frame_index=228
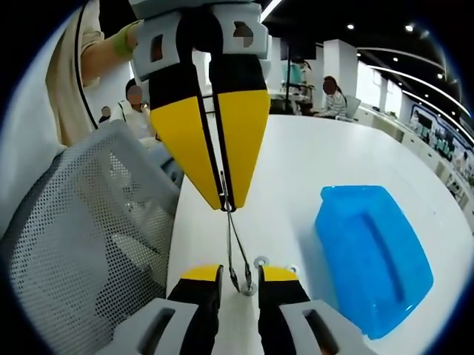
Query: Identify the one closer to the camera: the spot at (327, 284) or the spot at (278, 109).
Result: spot at (327, 284)
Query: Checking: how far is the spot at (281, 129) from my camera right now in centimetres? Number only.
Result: 48.3
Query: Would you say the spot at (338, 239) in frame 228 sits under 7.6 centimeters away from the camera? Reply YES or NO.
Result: NO
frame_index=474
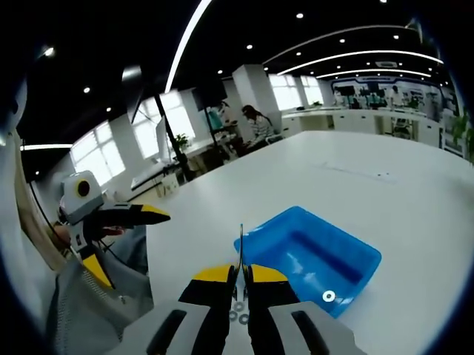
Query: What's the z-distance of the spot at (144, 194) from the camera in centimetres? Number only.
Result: 370.2
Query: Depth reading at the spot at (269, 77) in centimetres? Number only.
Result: 437.9
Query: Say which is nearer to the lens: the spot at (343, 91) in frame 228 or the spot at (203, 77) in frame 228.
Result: spot at (343, 91) in frame 228
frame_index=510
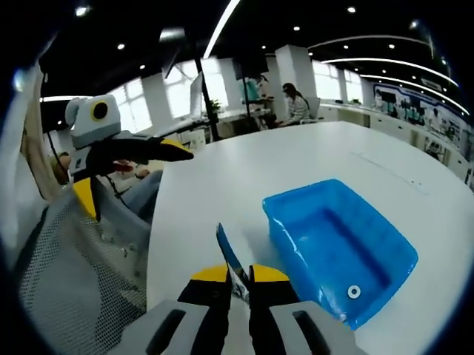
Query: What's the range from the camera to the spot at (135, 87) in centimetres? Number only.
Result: 280.7
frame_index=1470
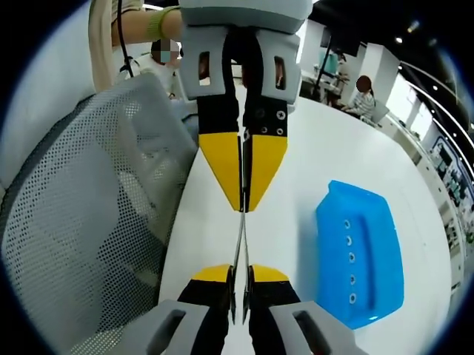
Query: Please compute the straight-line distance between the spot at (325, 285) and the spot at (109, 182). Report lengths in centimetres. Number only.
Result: 26.1
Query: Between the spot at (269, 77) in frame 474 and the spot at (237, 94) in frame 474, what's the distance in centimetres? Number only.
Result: 143.6
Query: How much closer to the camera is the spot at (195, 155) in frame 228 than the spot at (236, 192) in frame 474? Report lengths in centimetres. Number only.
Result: 42.5
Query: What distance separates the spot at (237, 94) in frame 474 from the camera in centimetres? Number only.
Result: 429.7
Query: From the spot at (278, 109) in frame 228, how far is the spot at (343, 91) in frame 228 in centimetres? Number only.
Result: 221.4
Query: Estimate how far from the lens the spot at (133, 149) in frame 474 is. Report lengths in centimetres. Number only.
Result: 338.7
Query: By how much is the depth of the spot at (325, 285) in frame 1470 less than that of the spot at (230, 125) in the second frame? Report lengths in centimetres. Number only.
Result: 180.9
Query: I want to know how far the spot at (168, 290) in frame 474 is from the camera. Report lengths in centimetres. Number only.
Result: 21.3
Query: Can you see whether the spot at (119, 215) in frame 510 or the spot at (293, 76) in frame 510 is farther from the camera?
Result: spot at (293, 76) in frame 510
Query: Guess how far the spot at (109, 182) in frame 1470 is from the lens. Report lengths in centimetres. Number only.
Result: 13.1
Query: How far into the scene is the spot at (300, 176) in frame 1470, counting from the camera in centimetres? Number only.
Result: 24.0
